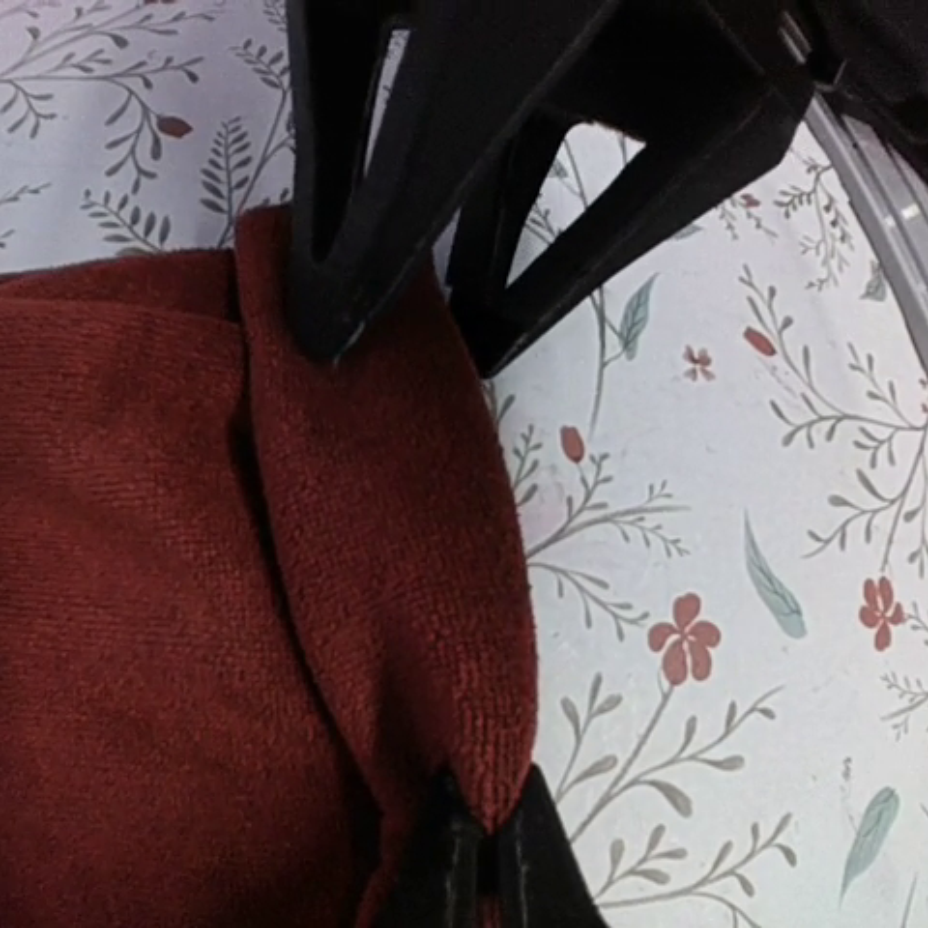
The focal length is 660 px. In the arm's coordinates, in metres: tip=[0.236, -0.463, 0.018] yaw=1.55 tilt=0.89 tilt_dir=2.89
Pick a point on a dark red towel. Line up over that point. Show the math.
Dark red towel: at (202, 594)
Spot straight below the gripper: (465, 781)
Offset right in the image ~ -0.047 m
Offset up in the image ~ 0.029 m
Image right, in the arm's axes = (cos(yaw), sin(yaw)) = (cos(1.55), sin(1.55)) = (0.021, 1.000)
Image up, in the arm's axes = (-sin(yaw), cos(yaw)) = (-1.000, 0.021)
Move = offset right * image right + offset up * image up = -0.047 * (0.021, 1.000) + 0.029 * (-1.000, 0.021) = (-0.030, -0.046) m
Goal = tip + move = (0.236, -0.463) + (-0.030, -0.046) = (0.206, -0.509) m
Length of the move = sqrt((-0.030)**2 + (-0.046)**2) = 0.055 m
Lined up before moving (within 0.02 m)? 0.055 >= 0.02, so no
